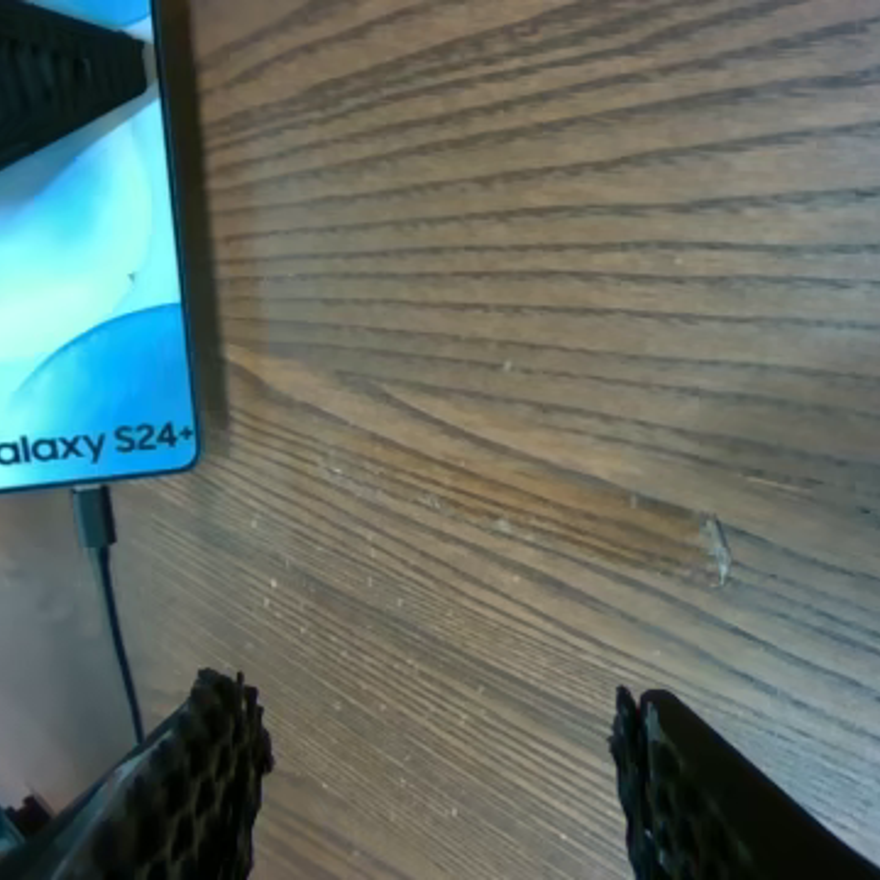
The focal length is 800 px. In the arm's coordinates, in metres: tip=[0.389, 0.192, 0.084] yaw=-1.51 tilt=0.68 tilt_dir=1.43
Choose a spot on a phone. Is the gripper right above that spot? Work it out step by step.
Phone: pixel (50, 277)
Going straight down, the gripper lands at: (736, 505)
Offset right in the picture ≈ -0.196 m
Offset up in the picture ≈ 0.036 m
Picture right, in the arm's axes = (cos(yaw), sin(yaw)) = (cos(-1.51), sin(-1.51)) = (0.061, -0.998)
Picture up, in the arm's axes = (-sin(yaw), cos(yaw)) = (0.998, 0.061)
Move = offset right × picture right + offset up × picture up = -0.196 × (0.061, -0.998) + 0.036 × (0.998, 0.061) = (0.024, 0.198) m
Target = tip + move = (0.389, 0.192) + (0.024, 0.198) = (0.413, 0.390) m
Length of the move = √(0.024² + 0.198²) = 0.199 m
Lined up (within 0.02 m)? 0.199 ≥ 0.02, so no
